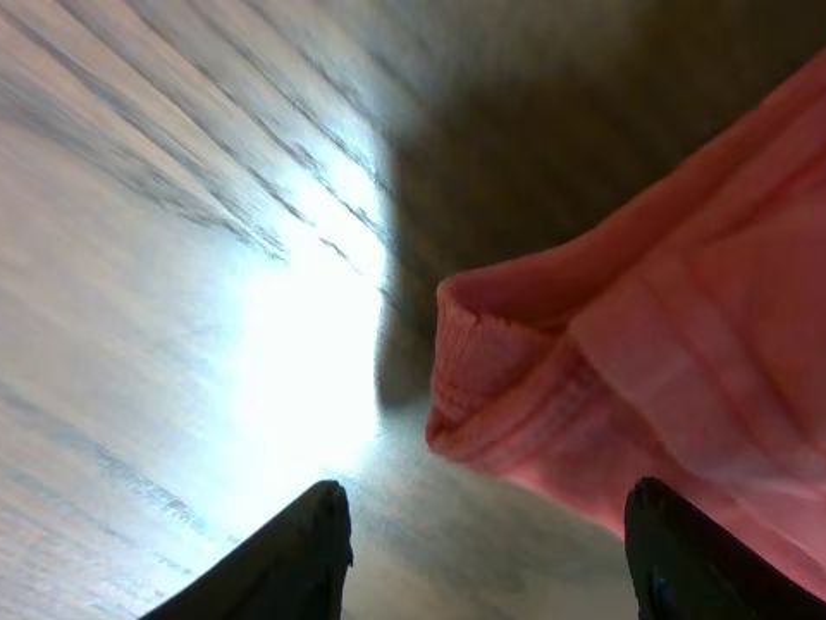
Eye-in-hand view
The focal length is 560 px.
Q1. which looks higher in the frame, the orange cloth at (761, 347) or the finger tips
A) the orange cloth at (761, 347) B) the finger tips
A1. A

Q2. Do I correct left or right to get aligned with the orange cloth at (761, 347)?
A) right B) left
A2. A

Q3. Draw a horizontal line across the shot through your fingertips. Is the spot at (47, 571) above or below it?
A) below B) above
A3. A

